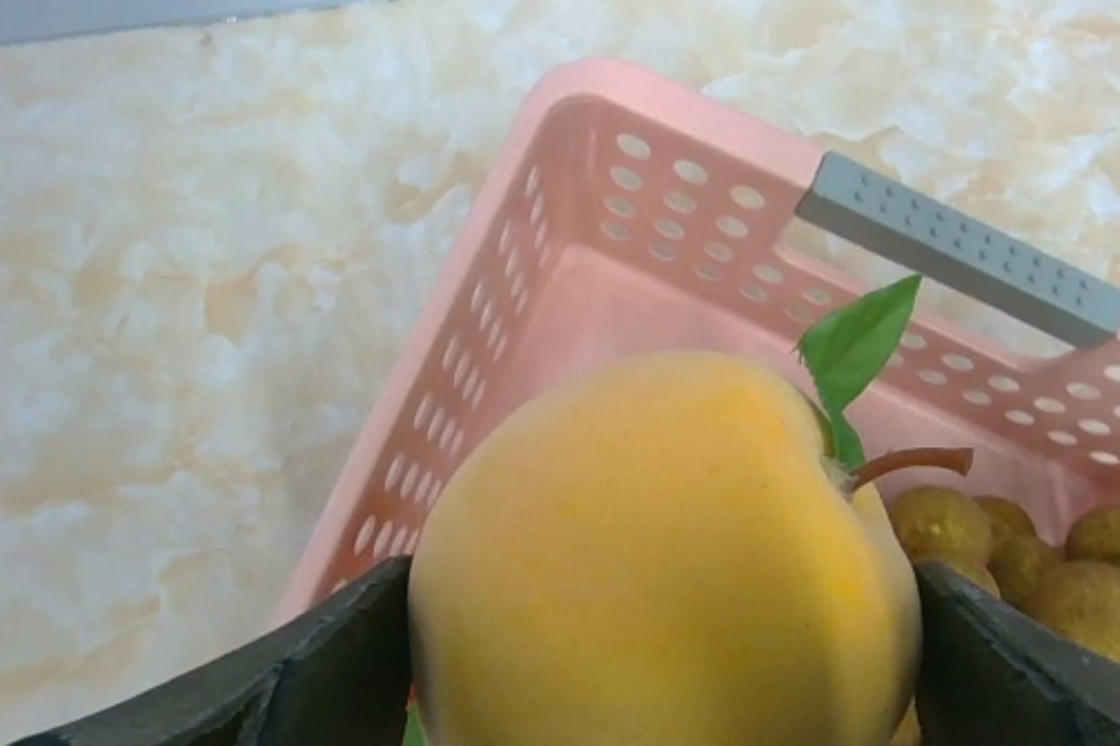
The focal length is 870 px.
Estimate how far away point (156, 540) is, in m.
0.248
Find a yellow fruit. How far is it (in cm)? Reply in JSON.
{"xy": [666, 622], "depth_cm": 10.6}
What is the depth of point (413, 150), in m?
0.270
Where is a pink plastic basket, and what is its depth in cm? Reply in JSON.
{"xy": [637, 205], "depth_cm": 23.5}
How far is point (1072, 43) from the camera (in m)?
0.302
